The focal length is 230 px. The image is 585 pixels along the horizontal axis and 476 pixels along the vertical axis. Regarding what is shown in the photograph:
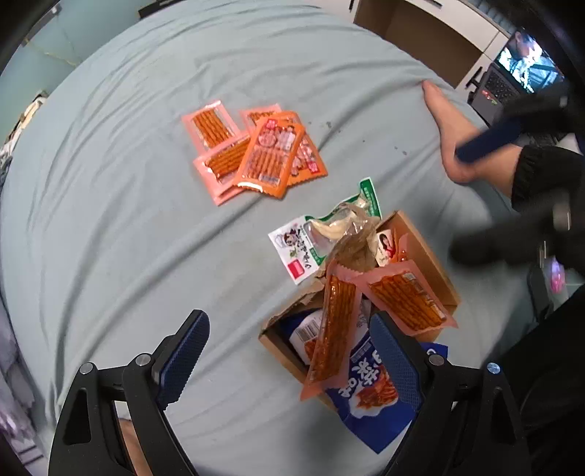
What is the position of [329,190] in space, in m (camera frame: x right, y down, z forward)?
(0.048, -0.073, 0.272)

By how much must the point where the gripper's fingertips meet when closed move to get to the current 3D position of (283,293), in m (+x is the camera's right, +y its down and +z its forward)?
(-0.008, 0.013, 0.116)

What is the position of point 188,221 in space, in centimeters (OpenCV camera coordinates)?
(-12.4, -3.4, 25.5)

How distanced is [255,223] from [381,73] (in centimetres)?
40.2

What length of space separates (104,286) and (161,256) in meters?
0.11

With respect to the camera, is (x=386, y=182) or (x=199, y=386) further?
(x=386, y=182)

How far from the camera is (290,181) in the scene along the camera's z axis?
26.8 centimetres

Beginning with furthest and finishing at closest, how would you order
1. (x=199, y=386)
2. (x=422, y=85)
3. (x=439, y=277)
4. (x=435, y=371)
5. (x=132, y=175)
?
1. (x=422, y=85)
2. (x=132, y=175)
3. (x=199, y=386)
4. (x=439, y=277)
5. (x=435, y=371)

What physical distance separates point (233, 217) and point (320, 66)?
0.33 meters

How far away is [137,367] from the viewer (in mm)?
65

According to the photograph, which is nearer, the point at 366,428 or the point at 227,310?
the point at 366,428

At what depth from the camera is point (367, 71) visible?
324 millimetres

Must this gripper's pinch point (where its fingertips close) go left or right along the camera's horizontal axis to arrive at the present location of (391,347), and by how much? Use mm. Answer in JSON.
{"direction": "right", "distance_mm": 44}

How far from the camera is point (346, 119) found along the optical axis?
0.967 feet

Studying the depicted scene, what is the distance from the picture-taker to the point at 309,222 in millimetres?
260

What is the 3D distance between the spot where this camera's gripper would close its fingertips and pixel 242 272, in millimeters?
130

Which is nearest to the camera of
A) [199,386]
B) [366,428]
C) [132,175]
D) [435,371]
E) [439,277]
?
[435,371]

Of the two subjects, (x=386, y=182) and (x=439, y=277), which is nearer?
(x=439, y=277)

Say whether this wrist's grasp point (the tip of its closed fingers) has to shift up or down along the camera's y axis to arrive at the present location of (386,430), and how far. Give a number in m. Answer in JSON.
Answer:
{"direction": "down", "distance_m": 0.117}

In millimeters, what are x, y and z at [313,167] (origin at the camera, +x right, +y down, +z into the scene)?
(29, -104, 275)

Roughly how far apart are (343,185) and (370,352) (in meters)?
0.20

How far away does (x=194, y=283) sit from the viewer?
0.24 metres

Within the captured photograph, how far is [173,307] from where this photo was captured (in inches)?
9.31

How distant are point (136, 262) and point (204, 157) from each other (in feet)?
0.54

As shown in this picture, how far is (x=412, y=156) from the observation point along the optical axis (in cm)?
29.2

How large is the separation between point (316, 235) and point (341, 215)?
0.04 m

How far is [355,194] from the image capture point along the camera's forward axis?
0.27 meters
